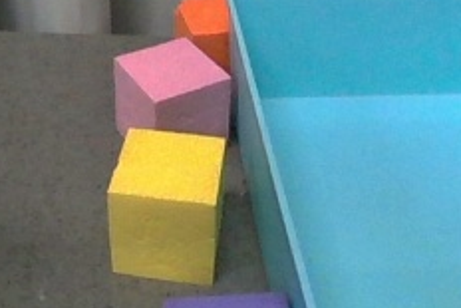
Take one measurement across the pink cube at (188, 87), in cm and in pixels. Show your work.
Actual size ≈ 7.7 cm
Endpoints: (116, 87), (229, 87)
Size in the image = 229 − 116 = 113 px
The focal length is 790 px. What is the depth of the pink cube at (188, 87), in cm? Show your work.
Depth = focal length × actual size ÷ size in the image = 790 × 7.7 ÷ 113 = 53.8 cm
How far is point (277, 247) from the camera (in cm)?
39.0
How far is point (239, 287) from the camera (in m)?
0.45
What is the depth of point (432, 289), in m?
0.45
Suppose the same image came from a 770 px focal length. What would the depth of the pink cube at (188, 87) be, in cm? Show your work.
Depth = focal length × actual size ÷ size in the image = 770 × 7.7 ÷ 113 = 52.5 cm
